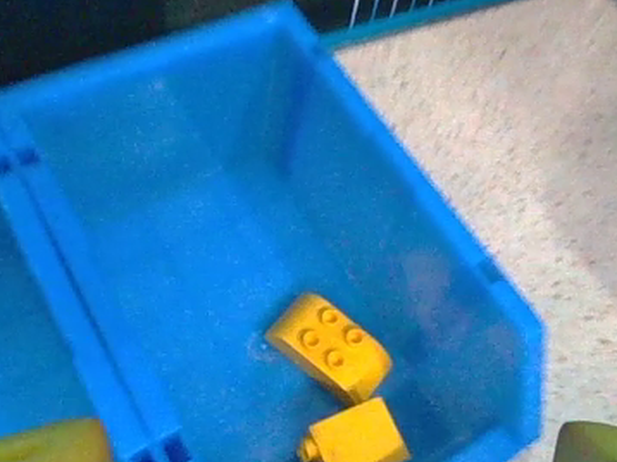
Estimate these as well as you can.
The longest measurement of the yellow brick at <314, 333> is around 2.3 in.
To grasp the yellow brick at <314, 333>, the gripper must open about 1.4 in.
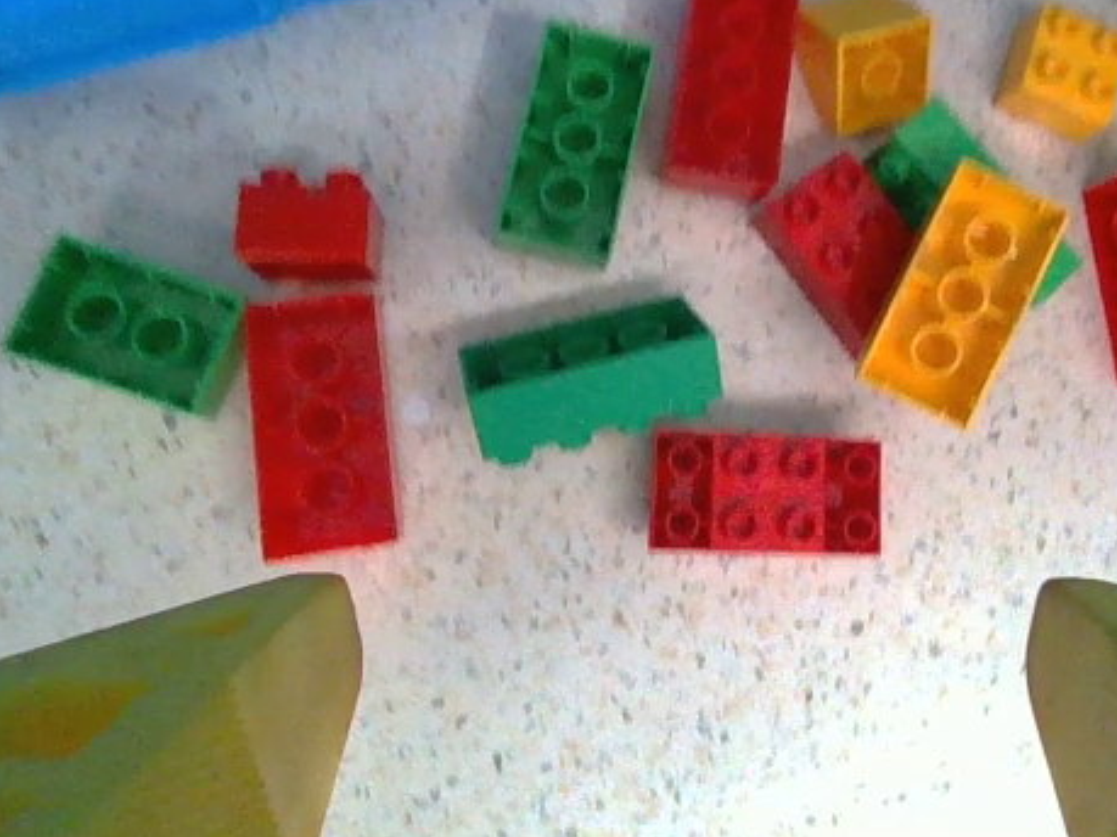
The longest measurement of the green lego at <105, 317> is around 2.0 in.
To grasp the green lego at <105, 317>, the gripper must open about 1.2 in.
